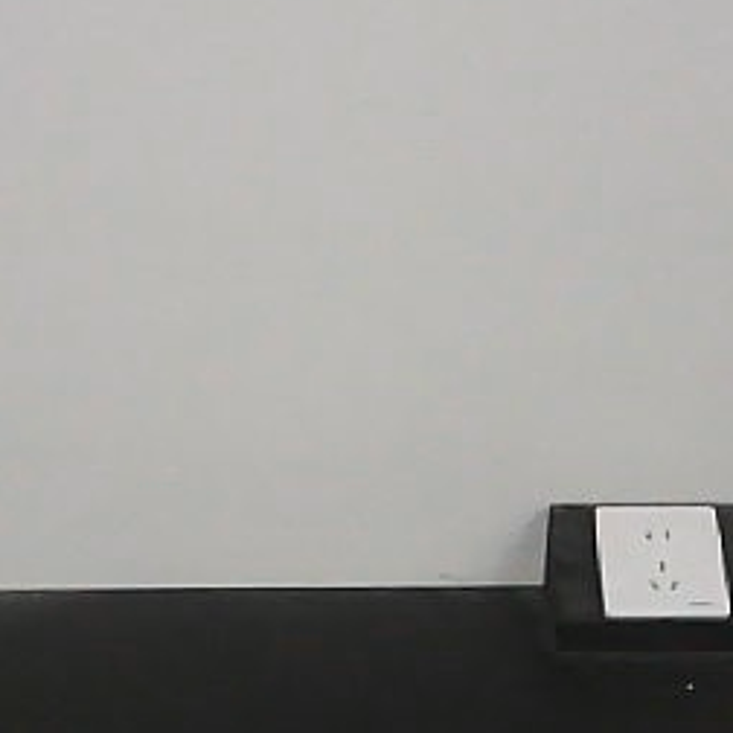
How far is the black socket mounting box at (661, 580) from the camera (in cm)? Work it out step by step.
Edges: (661, 504), (661, 655)
Real span ≈ 11.0 cm
Span in the image = 655 − 504 = 151 px
Focal length ≈ 1430 px
Depth = focal length × real span ÷ span in the image = 1430 × 11.0 ÷ 151 = 104.2 cm
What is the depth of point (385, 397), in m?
0.992
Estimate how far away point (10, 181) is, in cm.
92.4
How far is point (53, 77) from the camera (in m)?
0.897
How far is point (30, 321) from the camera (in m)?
0.960
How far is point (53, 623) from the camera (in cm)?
101.8
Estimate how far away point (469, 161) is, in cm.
92.3
